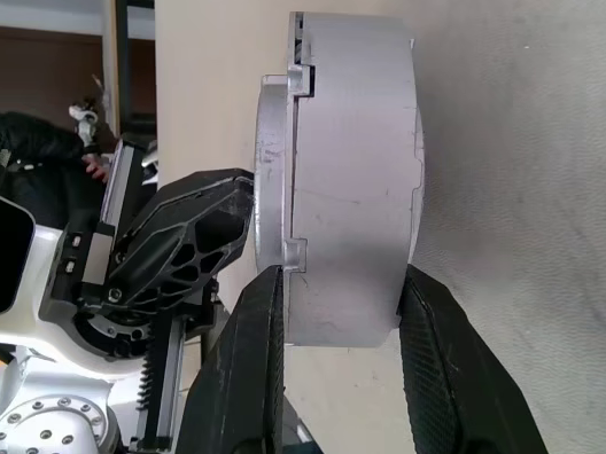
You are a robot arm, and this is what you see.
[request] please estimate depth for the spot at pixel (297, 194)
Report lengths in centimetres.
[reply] 8.3 centimetres.
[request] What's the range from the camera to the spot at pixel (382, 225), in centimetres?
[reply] 8.4 centimetres.
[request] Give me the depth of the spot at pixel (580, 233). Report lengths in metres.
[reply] 0.098 metres.
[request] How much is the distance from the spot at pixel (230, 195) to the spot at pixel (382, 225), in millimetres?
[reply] 47 millimetres.
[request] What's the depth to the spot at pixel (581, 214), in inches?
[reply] 3.8 inches.
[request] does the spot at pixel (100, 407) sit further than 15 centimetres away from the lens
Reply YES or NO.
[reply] YES.
